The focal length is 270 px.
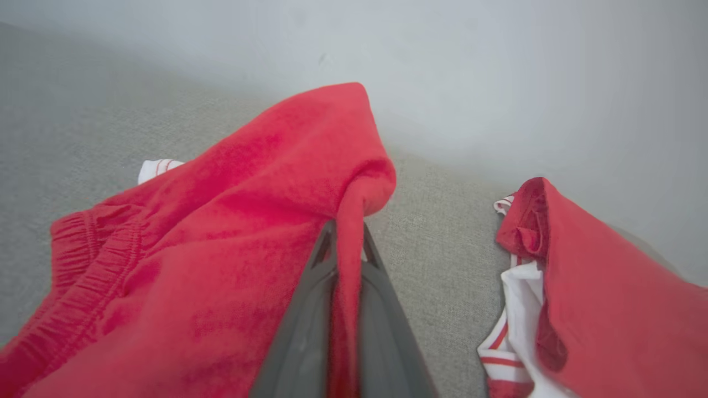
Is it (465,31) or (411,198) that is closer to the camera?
(411,198)

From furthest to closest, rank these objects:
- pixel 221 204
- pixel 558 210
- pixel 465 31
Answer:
pixel 465 31 → pixel 558 210 → pixel 221 204

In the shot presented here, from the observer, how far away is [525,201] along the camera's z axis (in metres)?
0.230

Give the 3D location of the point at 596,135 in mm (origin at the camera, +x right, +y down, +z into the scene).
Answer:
(317, -110, 344)

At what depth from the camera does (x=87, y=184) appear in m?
0.174

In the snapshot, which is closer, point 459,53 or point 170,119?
point 170,119

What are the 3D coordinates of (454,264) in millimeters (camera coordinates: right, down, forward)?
(75, 33, 201)

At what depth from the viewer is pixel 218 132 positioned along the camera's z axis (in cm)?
23.5

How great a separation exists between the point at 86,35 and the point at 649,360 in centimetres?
76.8

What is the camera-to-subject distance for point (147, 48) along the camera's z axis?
1.330 ft

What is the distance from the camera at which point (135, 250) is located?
0.136m

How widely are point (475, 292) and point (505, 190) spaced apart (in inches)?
5.68

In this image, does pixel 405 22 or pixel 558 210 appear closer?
pixel 558 210

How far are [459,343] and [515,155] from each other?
0.330m

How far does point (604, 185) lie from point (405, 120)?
30.9 cm

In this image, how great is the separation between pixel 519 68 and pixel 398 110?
0.498 feet

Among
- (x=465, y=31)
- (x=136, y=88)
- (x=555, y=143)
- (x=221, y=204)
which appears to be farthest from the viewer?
(x=555, y=143)

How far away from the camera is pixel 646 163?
1.146 feet

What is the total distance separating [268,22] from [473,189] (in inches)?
12.89

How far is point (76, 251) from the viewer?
13.5 cm

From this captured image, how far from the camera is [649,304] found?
0.609 feet

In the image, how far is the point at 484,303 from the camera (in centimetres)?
18.6

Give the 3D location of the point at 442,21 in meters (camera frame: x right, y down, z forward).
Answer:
(0.100, -0.222, 0.299)
